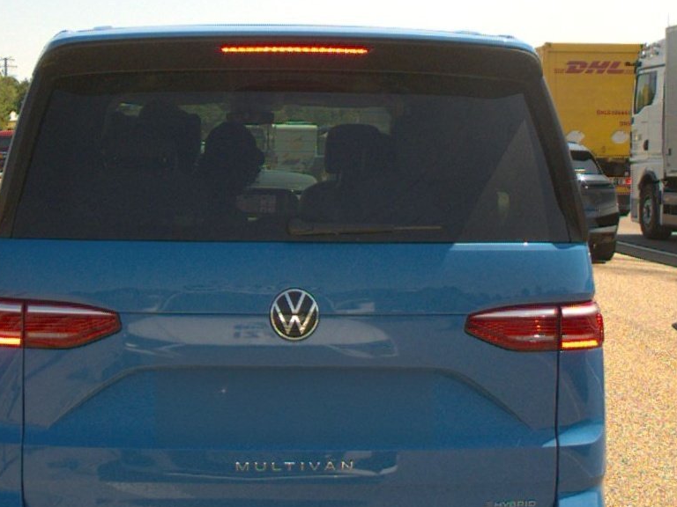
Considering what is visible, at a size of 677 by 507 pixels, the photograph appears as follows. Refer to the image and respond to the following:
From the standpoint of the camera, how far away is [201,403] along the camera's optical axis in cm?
380

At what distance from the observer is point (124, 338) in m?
3.69

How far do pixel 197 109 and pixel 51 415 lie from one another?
875 mm

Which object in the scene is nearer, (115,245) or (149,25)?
(115,245)

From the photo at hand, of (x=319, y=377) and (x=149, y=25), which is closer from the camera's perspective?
(x=319, y=377)

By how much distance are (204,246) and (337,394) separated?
0.51m

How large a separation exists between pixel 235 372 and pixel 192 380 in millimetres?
121

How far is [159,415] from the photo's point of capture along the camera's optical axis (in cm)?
377

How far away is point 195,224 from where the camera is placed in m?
3.80

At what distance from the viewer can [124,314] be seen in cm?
369

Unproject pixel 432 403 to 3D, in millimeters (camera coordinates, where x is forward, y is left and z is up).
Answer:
(3828, -247, -377)

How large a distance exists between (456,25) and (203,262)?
3.46 feet

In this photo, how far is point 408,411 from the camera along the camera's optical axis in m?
3.78

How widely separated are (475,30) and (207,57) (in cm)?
93

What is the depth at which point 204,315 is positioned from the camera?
12.3 ft

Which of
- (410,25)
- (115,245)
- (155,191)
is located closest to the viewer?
(115,245)

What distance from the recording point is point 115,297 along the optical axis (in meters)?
3.69

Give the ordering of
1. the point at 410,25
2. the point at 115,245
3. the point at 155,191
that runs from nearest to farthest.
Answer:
the point at 115,245 < the point at 155,191 < the point at 410,25

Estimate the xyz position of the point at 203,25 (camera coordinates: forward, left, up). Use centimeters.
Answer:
(418, 40, 65)

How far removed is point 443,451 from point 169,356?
0.76 m

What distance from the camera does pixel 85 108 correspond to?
384cm

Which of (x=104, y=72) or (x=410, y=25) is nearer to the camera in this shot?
(x=104, y=72)

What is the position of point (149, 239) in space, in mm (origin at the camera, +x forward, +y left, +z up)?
(3772, 504, 33)
